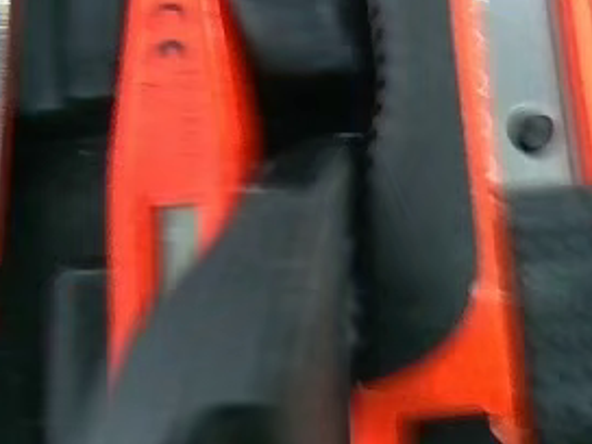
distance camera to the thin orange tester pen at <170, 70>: 4.1 inches
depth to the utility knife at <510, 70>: 3.8 inches
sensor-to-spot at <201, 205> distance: 4.0 inches
